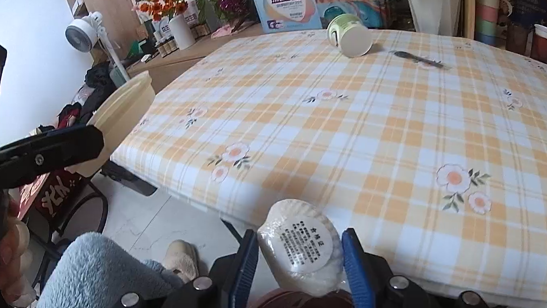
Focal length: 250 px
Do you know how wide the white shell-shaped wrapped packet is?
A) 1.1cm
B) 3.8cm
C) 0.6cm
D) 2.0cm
B)

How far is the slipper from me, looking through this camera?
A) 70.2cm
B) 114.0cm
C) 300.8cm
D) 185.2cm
A)

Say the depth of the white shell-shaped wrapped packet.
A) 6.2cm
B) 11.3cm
B)

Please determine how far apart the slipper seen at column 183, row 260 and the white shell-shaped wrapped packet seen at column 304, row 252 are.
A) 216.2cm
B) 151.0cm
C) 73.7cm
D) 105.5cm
C)

